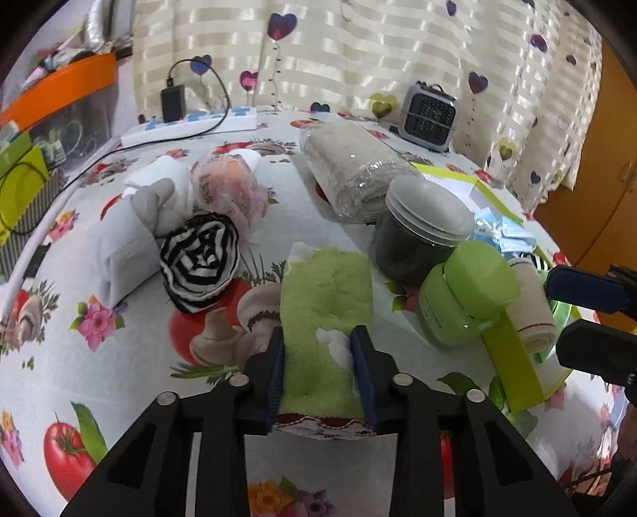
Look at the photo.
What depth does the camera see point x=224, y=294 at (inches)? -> 6.0 in
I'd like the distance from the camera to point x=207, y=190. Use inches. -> 6.3 in
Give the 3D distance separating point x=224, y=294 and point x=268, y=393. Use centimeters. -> 9.3 cm
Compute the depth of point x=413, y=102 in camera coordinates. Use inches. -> 14.9 in
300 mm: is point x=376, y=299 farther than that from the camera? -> no
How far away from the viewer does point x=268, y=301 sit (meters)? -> 0.154 m
